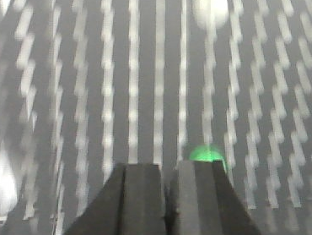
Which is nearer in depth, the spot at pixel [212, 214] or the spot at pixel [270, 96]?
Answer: the spot at pixel [212, 214]
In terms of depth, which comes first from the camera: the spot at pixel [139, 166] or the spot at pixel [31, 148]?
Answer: the spot at pixel [139, 166]
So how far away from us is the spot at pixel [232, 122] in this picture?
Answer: approx. 0.256 m
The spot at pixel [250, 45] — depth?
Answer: approx. 0.245 m
